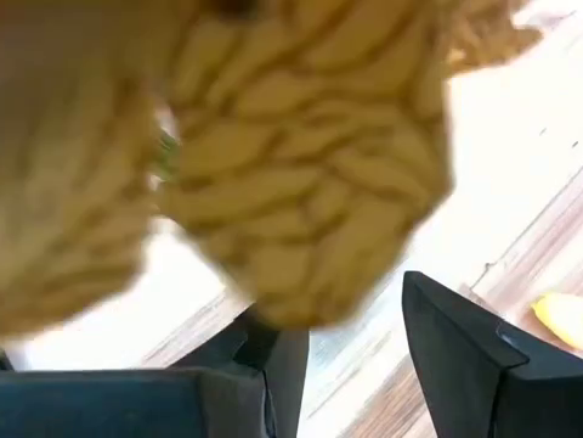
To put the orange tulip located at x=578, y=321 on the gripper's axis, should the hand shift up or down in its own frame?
down
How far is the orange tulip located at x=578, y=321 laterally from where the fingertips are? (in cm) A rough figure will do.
16 cm to the right
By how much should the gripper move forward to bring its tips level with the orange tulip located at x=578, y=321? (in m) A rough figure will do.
0.12 m
